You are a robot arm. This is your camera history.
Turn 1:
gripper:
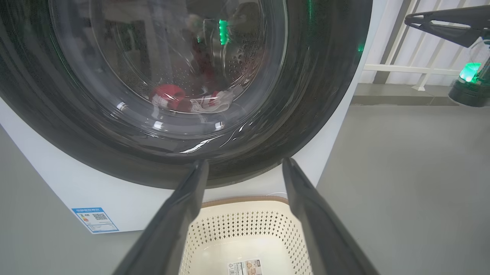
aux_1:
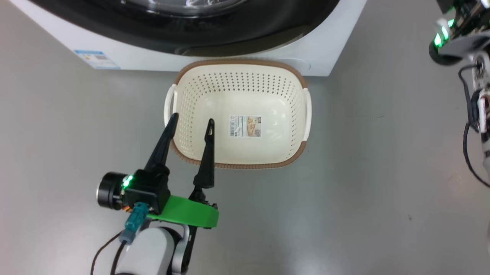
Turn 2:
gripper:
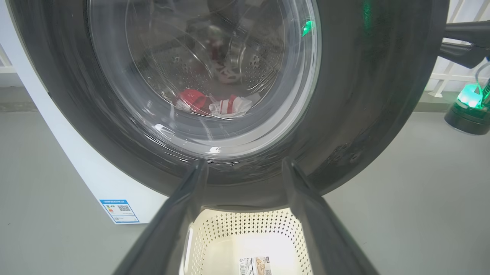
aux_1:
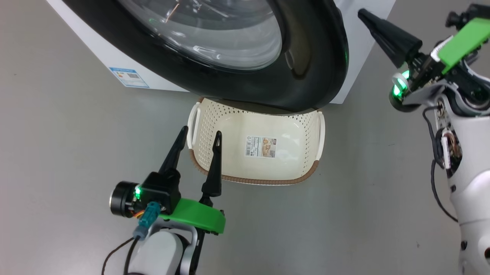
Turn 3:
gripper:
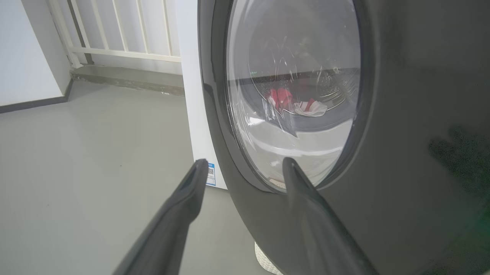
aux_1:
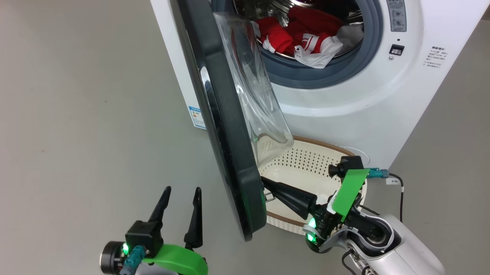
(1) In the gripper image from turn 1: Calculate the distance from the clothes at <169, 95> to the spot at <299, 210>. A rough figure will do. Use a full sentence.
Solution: Going straight from the clothes at <169, 95> to the spot at <299, 210> covers 0.38 m.
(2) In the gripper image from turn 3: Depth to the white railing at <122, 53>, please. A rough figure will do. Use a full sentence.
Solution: Relative to the camera, the white railing at <122, 53> sits at a depth of 1.49 m.
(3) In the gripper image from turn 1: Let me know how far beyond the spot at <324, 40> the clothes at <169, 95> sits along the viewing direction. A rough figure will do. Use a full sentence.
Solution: The clothes at <169, 95> sit deeper in the scene than the spot at <324, 40>, by 0.15 m.
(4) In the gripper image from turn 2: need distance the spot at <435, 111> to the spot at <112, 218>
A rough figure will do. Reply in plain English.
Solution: Straight-line distance, the spot at <435, 111> to the spot at <112, 218>: 1.98 m.
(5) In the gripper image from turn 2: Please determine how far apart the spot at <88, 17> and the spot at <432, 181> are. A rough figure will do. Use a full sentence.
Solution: The segment joining the spot at <88, 17> and the spot at <432, 181> has a length of 1.18 m.
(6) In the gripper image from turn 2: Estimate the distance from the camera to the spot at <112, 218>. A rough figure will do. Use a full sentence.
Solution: The camera is separated from the spot at <112, 218> by 0.53 m.
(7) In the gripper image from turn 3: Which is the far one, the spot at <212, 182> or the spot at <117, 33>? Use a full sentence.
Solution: Given the spot at <212, 182> and the spot at <117, 33>, the farther one from the lens is the spot at <117, 33>.
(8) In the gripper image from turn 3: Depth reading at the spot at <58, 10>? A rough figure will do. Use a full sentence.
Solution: The picture puts the spot at <58, 10> at a depth of 1.26 m.
